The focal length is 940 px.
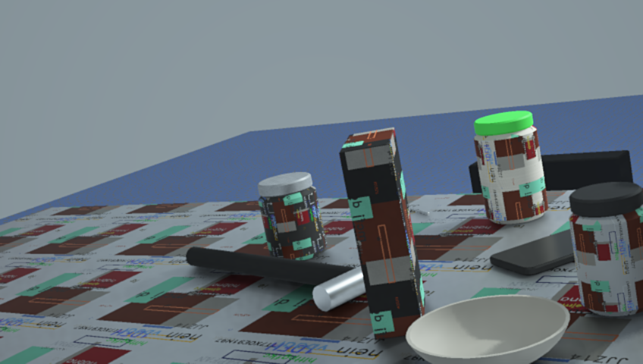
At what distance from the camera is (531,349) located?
0.677 metres

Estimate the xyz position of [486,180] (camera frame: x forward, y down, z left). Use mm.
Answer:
(1108, -2, -195)

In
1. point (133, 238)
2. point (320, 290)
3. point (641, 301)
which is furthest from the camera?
point (133, 238)

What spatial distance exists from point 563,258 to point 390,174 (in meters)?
0.237

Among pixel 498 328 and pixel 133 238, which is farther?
pixel 133 238

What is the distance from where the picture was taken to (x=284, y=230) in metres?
1.115

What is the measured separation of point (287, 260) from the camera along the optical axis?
1044 mm

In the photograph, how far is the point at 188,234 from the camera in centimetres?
138.7

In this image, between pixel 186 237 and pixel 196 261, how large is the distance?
203mm

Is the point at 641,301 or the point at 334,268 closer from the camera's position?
the point at 641,301

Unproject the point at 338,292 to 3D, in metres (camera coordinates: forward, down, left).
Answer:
(0.925, 0.109, -0.017)

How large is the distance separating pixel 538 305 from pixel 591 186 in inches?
4.59

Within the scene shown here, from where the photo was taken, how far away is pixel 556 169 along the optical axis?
105.99 inches

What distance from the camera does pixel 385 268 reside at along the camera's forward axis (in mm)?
812

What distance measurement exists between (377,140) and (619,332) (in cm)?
25.5

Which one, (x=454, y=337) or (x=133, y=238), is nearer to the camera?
(x=454, y=337)

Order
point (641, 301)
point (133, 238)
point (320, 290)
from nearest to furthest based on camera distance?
1. point (641, 301)
2. point (320, 290)
3. point (133, 238)

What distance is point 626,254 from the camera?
0.756 meters

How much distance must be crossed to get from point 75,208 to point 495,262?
106.9 centimetres

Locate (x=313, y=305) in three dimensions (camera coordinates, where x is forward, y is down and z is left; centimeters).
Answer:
(95.3, 12.6, 0.8)

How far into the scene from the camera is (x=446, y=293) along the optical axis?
2.993 ft

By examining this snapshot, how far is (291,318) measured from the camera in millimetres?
929

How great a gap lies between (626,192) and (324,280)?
34.7 centimetres
